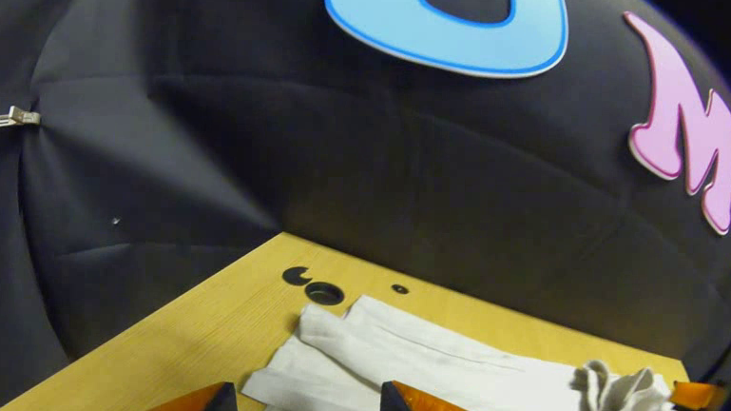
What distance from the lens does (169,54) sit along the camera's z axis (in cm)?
36.2

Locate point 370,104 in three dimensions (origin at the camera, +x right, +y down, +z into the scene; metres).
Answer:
(0.010, -0.143, 0.360)

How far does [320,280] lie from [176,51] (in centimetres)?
47.5

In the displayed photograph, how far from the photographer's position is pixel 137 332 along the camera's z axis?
214 millimetres

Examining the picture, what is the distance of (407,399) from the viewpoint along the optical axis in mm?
115

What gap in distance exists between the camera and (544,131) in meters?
0.311

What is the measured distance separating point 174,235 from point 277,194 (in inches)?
8.60

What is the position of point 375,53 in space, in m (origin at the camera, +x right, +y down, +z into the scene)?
(0.021, -0.208, 0.325)

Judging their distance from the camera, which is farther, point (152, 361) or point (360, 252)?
point (360, 252)

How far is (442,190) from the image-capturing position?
1.292ft

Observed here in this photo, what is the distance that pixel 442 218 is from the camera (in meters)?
0.415

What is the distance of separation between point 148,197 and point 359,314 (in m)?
0.415

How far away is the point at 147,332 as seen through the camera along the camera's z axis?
220 millimetres

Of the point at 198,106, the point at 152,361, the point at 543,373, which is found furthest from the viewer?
the point at 198,106

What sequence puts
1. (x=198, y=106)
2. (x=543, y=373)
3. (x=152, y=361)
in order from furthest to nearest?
1. (x=198, y=106)
2. (x=543, y=373)
3. (x=152, y=361)

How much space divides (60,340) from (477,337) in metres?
0.775

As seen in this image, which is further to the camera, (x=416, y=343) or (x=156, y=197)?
(x=156, y=197)

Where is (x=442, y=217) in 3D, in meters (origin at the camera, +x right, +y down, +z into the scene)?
(0.107, 0.016, 0.414)

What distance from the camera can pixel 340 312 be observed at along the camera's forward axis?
0.354 meters

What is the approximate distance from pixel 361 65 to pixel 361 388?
0.396 metres

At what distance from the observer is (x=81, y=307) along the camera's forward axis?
0.361 metres

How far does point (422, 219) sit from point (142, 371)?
39.7 centimetres
